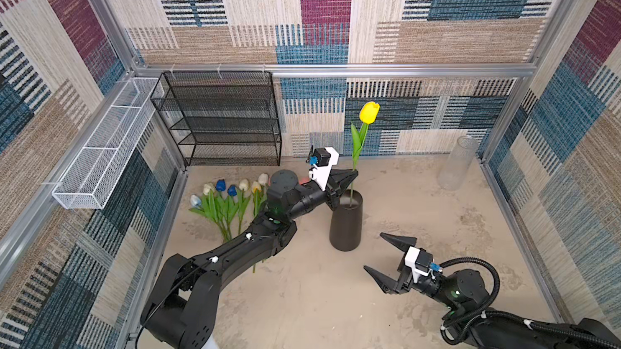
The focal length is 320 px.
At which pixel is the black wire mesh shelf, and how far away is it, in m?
(215, 123), 1.139 m
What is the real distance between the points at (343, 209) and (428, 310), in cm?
36.8
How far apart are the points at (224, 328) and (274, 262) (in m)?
0.222
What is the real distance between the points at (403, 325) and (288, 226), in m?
0.440
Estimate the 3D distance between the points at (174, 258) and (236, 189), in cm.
61.5
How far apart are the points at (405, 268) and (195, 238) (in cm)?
67.5
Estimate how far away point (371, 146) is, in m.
1.257
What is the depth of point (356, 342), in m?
0.818
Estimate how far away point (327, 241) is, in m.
1.001
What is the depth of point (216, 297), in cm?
47.9
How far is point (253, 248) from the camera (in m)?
0.581
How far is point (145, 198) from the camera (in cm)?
101.2
